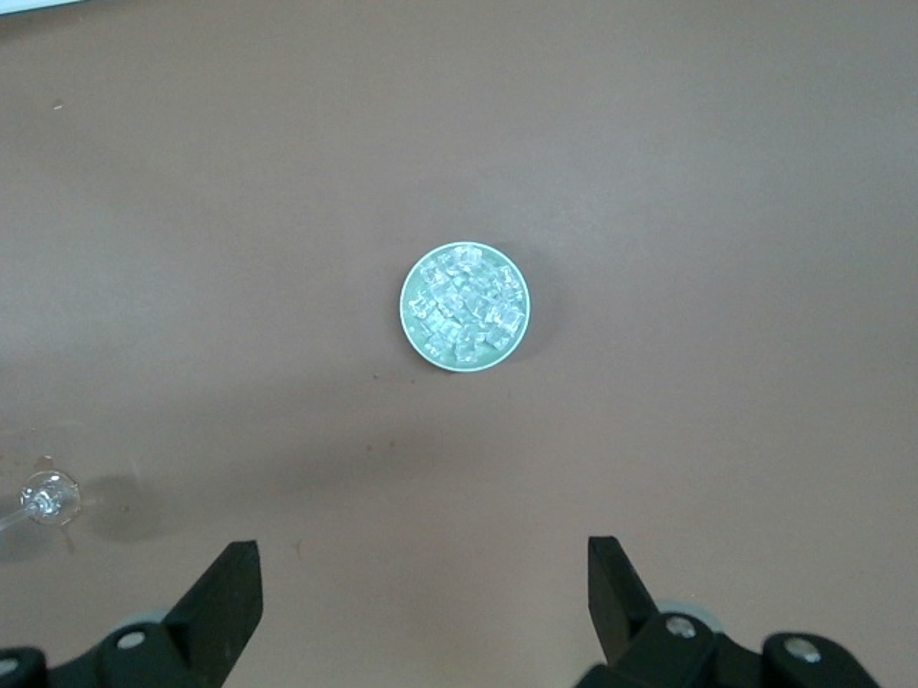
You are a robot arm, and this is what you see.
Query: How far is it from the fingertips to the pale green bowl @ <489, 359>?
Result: The distance separating the pale green bowl @ <489, 359> from the fingertips is 425 millimeters.
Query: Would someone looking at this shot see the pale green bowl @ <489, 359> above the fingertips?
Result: Yes.
